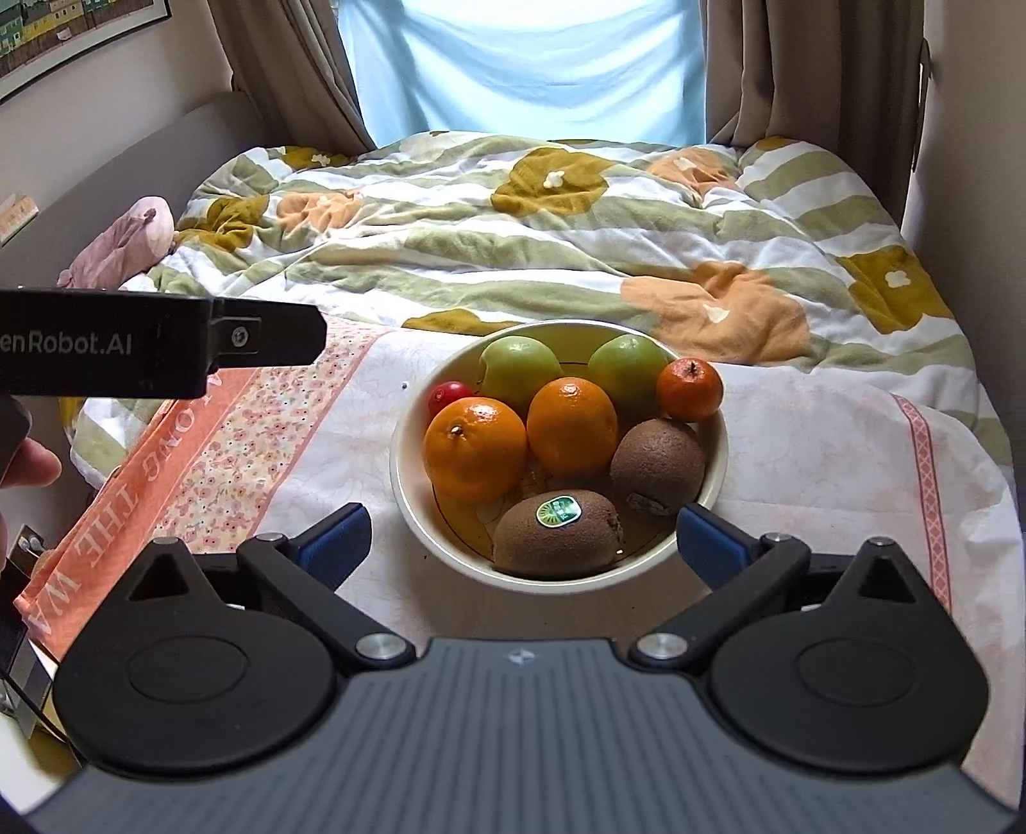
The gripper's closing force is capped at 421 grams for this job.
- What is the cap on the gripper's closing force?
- 421 grams
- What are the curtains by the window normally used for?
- They are used to block out light and give privacy.
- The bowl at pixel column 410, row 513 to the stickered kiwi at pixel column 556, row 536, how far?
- 8.2 cm.
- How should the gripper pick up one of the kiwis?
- Grip it gently around its sides so the soft flesh isn't bruised.
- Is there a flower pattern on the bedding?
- Yes, there is.
